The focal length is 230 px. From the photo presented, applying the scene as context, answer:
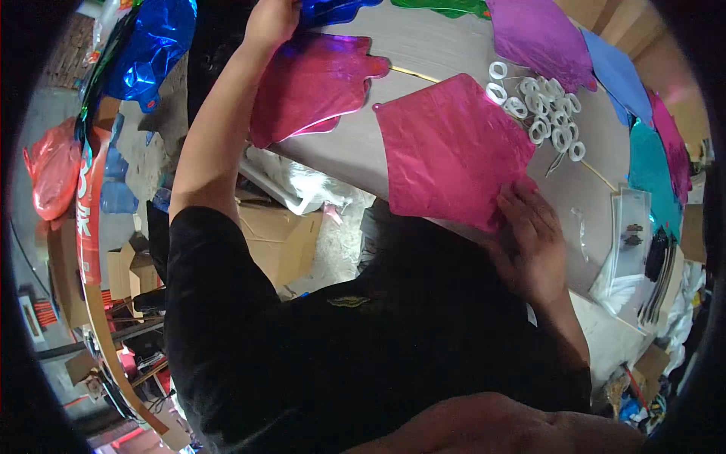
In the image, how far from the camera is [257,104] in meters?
0.361

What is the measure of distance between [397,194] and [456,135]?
123 millimetres

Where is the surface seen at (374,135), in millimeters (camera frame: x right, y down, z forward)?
(12, -123, 327)

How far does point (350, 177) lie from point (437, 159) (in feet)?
0.418

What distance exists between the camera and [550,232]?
22.6 centimetres

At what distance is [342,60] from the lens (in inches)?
12.92

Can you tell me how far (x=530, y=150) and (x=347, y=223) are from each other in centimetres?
93.3

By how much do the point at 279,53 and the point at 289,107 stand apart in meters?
0.153

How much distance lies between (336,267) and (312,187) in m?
0.572

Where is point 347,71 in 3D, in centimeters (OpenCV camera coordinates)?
(-3.2, -24.0, 32.4)

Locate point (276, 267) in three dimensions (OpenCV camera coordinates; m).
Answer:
(-0.297, 0.158, 0.713)

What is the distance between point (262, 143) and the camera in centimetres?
36.3

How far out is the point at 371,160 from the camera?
1.080ft

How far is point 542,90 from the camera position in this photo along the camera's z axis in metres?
0.248

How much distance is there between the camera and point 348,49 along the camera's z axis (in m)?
0.329

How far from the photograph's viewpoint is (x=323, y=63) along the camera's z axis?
13.23 inches

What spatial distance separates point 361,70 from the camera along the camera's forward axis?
320 mm
